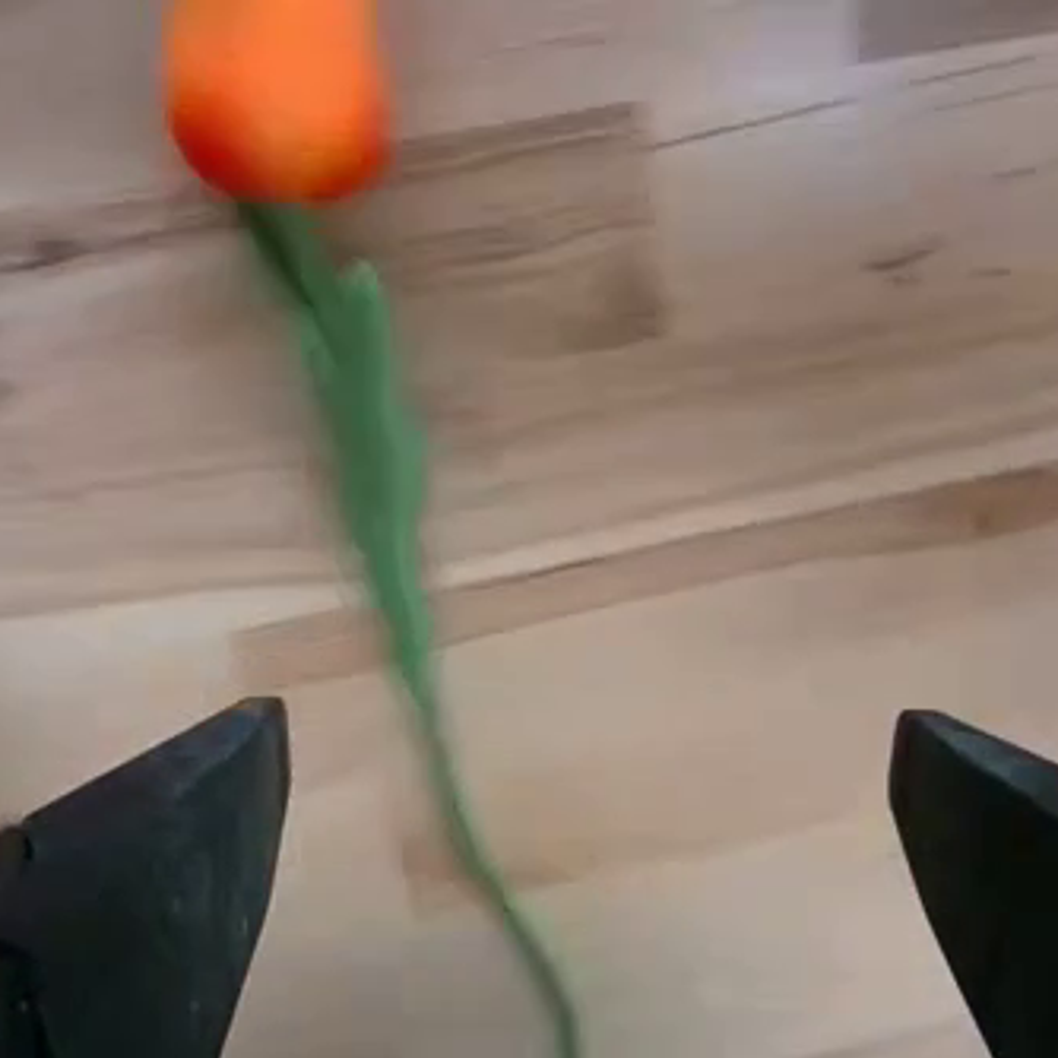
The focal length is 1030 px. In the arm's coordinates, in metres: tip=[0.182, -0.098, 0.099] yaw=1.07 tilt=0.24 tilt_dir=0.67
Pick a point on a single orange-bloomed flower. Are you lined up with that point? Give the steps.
Single orange-bloomed flower: pixel (277, 93)
Where the gripper would land: (444, 450)
Error right in the image ≈ -0.027 m
Error up in the image ≈ 0.065 m
Image right, in the arm's axes = (cos(yaw), sin(yaw)) = (cos(1.07), sin(1.07)) = (0.480, 0.877)
Image up, in the arm's axes = (-sin(yaw), cos(yaw)) = (-0.877, 0.480)
Move = error right · image right + error up · image up = -0.027 · (0.480, 0.877) + 0.065 · (-0.877, 0.480) = (-0.070, 0.008) m
New position = tip + move = (0.182, -0.098) + (-0.070, 0.008) = (0.112, -0.090) m
Length of the move = √((-0.070)² + 0.008²) = 0.070 m
Lined up (within 0.02 m)? 0.070 ≥ 0.02, so no
